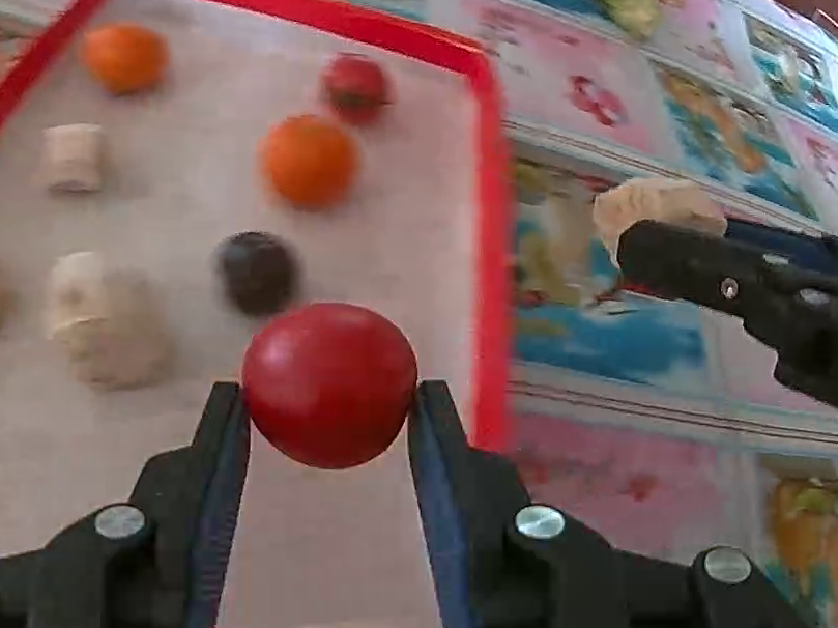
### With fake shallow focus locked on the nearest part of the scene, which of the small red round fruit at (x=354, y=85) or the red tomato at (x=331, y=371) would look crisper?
the red tomato

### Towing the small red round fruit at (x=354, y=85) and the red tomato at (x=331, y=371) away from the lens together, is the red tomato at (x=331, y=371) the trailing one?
yes

